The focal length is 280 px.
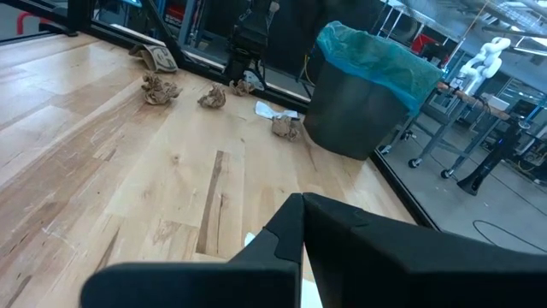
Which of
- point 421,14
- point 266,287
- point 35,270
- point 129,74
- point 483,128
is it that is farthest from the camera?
point 421,14

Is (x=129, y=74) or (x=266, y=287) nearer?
(x=266, y=287)

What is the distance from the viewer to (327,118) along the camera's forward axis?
22.73 inches

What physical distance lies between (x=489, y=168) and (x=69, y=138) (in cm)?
424.4

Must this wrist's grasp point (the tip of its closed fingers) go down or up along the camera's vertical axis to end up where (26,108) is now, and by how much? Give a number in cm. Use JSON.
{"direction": "up", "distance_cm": 7.7}

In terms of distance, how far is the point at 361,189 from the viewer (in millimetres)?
511

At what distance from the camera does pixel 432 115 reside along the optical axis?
3421mm

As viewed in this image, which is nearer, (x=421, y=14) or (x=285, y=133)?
(x=285, y=133)

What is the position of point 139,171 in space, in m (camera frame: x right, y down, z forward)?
(-0.157, 0.018, 0.320)

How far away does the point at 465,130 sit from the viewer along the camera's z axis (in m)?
3.644

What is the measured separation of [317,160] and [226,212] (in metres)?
0.267

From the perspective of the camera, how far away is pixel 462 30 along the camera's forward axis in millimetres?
4487

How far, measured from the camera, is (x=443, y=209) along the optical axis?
2.647 metres

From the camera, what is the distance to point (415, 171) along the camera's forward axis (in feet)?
11.022

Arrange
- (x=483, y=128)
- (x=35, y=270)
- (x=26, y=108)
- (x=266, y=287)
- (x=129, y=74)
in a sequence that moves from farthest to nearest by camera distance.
(x=483, y=128)
(x=129, y=74)
(x=26, y=108)
(x=35, y=270)
(x=266, y=287)

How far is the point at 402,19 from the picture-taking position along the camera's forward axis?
458.8 centimetres

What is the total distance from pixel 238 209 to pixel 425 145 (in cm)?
400.7

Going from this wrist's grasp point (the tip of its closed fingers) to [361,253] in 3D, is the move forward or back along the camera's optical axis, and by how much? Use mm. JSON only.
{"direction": "back", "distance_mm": 51}

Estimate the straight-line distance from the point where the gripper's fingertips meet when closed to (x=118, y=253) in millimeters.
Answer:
194

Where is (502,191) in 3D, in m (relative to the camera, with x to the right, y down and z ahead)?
(3.325, 0.507, 3.983)

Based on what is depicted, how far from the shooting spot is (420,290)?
35 millimetres

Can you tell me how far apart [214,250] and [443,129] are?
3636 millimetres

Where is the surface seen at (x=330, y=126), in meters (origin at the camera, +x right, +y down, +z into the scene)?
(0.117, -0.063, 0.581)

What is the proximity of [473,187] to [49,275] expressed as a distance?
426.9cm

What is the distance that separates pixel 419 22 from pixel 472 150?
7.883ft

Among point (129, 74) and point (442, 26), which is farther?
point (442, 26)

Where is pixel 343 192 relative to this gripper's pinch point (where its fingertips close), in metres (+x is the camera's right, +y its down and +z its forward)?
(0.106, 0.042, 0.363)
